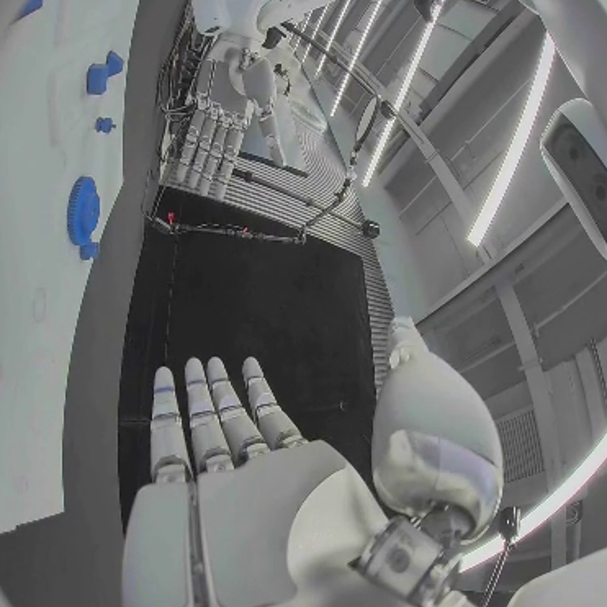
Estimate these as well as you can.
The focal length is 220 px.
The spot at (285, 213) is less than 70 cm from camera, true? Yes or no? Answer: No
